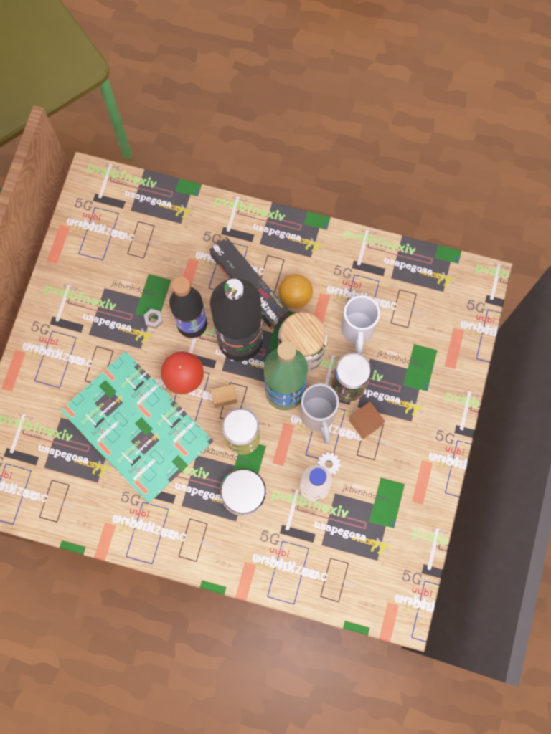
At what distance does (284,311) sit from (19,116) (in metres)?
0.996

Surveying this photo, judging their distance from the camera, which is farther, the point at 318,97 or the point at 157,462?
the point at 318,97

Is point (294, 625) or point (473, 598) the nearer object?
point (473, 598)

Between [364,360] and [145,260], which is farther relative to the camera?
[145,260]

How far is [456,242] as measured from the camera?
2781mm

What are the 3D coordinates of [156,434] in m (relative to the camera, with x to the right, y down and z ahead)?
(-0.225, 0.126, 1.798)

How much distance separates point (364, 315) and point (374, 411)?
8.10 inches

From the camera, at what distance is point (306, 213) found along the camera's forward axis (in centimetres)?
191.8

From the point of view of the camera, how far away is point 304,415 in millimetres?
1736

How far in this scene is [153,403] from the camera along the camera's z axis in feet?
5.946

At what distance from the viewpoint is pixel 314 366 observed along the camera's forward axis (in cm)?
181.0

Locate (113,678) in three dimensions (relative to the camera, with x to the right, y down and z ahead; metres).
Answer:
(-0.421, 0.812, 2.485)

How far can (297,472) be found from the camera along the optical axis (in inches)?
70.52

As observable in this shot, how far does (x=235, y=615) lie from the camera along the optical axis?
2524 millimetres

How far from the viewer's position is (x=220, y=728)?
2456 mm

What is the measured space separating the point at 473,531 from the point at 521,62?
1651 millimetres

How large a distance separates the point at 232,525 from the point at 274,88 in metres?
1.611
